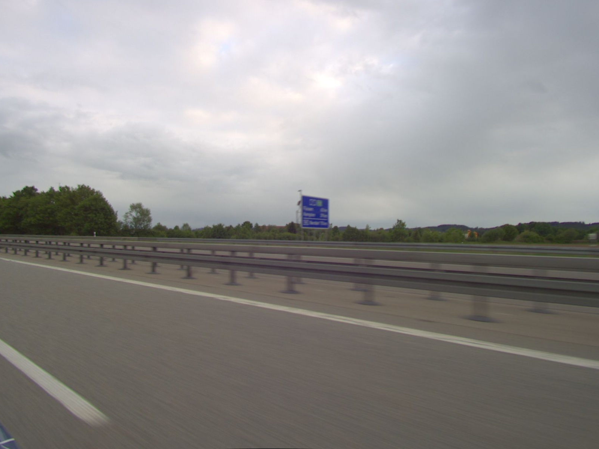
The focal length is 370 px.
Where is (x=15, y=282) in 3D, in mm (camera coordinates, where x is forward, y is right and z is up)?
(10429, -8376, -1652)

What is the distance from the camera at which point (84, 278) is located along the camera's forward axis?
11.3 m

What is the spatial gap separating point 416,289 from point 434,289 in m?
0.28

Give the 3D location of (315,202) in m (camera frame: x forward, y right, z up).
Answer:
(30.37, 1.26, 1.72)

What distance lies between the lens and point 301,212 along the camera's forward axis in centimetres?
2963

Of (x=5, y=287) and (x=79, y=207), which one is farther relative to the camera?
(x=79, y=207)

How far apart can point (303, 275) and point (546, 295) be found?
13.9 ft

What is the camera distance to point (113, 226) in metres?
61.9

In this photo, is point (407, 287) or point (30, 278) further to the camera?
point (30, 278)

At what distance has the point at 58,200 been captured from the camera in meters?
71.6

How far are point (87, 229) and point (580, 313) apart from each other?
216ft

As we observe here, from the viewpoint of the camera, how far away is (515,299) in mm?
5763

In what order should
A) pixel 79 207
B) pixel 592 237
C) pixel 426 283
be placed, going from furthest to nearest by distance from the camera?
pixel 79 207, pixel 592 237, pixel 426 283

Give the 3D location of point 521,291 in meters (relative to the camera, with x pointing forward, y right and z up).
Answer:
(5.75, 3.25, -0.96)

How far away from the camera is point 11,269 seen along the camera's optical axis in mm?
13737

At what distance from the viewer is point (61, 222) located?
67.6 metres

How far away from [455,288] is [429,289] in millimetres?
417

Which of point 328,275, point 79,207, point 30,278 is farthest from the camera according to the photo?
point 79,207

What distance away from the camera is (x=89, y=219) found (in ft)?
196

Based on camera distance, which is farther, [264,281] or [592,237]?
[592,237]

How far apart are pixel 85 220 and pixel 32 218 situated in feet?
70.9

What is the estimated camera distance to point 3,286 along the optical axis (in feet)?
31.3

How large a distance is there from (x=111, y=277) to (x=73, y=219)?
216 ft
